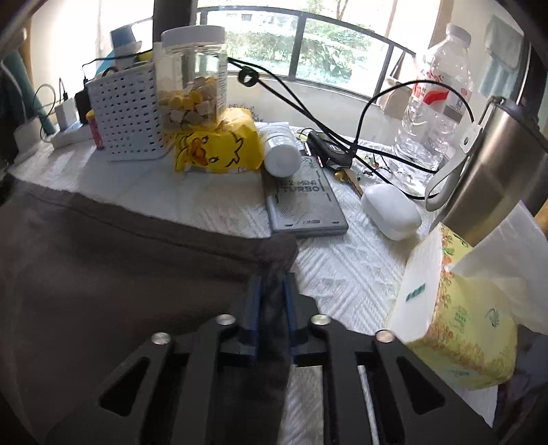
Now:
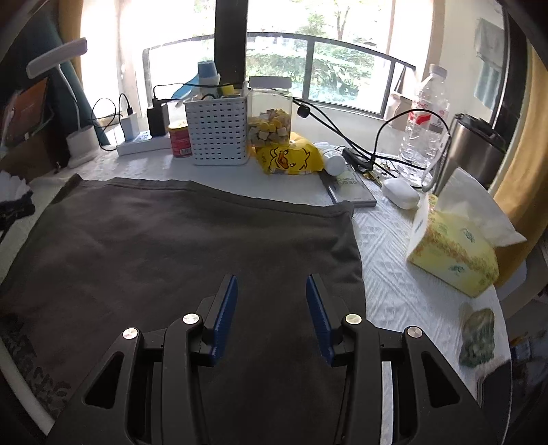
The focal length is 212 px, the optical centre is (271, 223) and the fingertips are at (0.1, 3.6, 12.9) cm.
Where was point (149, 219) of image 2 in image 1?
[31, 251]
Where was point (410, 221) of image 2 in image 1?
[400, 264]
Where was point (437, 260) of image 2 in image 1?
[432, 363]
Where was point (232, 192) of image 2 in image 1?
[124, 207]
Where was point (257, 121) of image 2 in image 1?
[172, 95]
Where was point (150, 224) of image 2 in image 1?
[29, 258]
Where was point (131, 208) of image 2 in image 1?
[27, 231]
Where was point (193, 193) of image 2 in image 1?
[72, 213]
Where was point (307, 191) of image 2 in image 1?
[232, 204]
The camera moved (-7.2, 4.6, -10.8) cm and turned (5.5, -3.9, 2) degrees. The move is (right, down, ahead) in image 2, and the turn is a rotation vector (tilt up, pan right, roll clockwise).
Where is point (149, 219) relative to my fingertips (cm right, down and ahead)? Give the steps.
Same point in image 1: (31, 251)
Lens distortion: too large to triangulate
Estimated depth ≈ 22.2 cm
Right of the camera ≈ -14.4 cm
Down from the camera ≈ -0.4 cm
Offset = (right, down, depth) − fingertips = (-14.4, -0.4, 22.2) − (0.1, 3.6, 12.9) = (-14.5, -4.0, 9.3) cm
Between the fingers? no
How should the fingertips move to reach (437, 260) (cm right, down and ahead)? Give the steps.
Same point in image 1: (432, 363)
Lens distortion: too large to triangulate
Estimated depth ≈ 16.8 cm
Right of the camera ≈ 17.3 cm
Down from the camera ≈ 3.9 cm
Offset = (right, down, depth) − fingertips = (17.3, 3.9, 16.8) − (0.1, 3.6, 12.9) = (17.2, 0.3, 3.9) cm
Between the fingers? no
